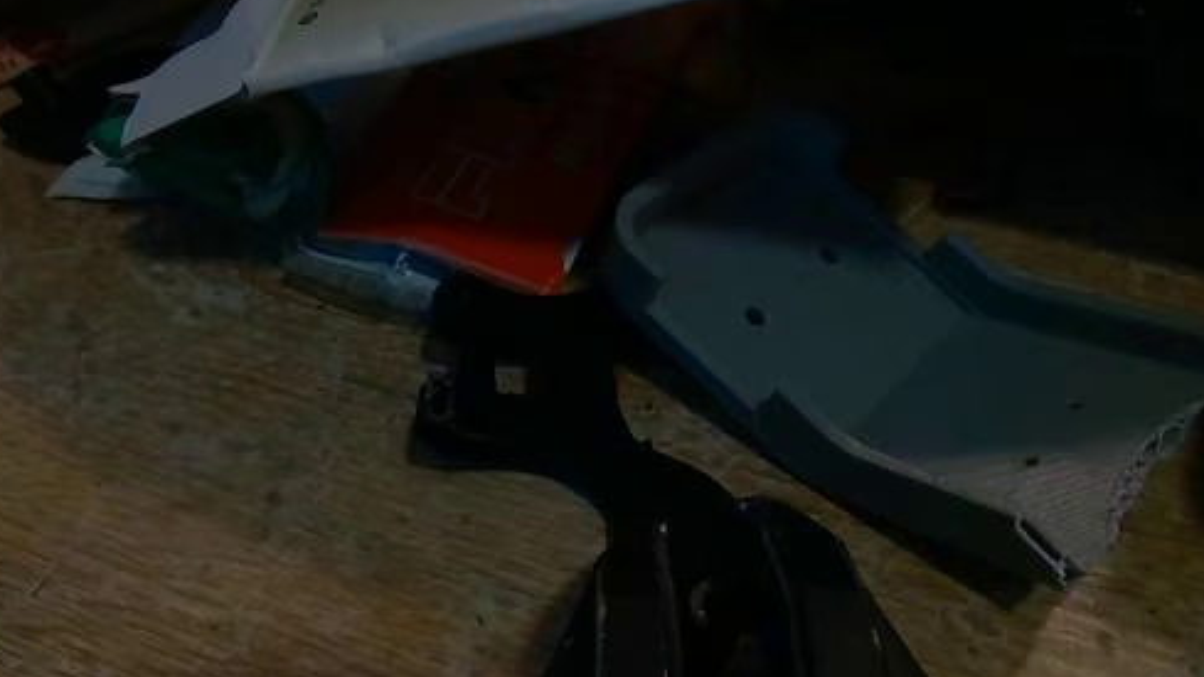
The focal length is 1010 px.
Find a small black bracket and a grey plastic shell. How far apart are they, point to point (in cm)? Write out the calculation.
Small black bracket: pixel (491, 370), depth ≈ 14.5 cm
Grey plastic shell: pixel (931, 365), depth ≈ 14.3 cm
Gap across the image ≈ 6.3 cm
Depth gap = 14.5 - 14.3 = 0.2 cm
Distance = √(gap across the image² + depth gap²) = √(6.3² + 0.2²) = 6.3 cm
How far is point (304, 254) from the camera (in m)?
0.160
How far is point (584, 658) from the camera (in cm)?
8.5
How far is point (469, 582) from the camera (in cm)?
12.4
